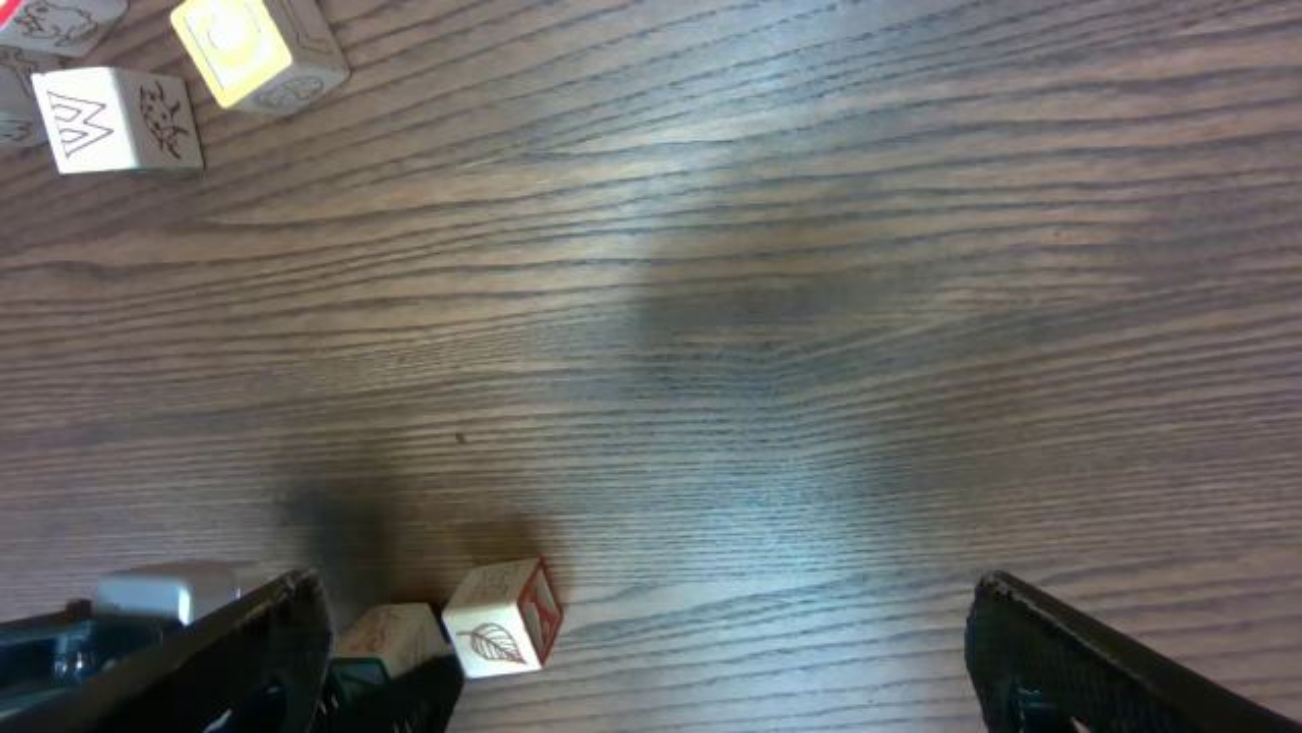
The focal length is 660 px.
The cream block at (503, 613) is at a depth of 23.3 cm.
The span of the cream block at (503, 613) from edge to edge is 4.4 cm.
